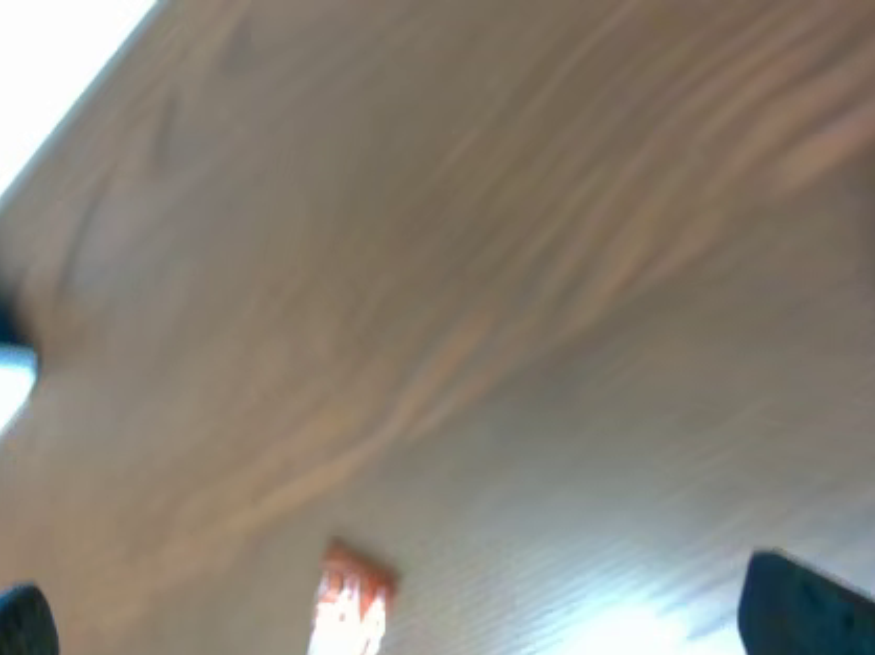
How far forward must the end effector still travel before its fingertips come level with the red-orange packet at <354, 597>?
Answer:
Along the tool axis, the red-orange packet at <354, 597> sits beyond the tool tip by 10.4 in.
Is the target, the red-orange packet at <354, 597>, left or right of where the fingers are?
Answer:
To grasp the red-orange packet at <354, 597>, the jaws have to slide left.
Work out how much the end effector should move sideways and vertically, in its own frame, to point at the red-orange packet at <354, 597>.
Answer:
To center the red-orange packet at <354, 597> on the tool axis, the gripper moves 0.7 in to the left and 9.5 in down.
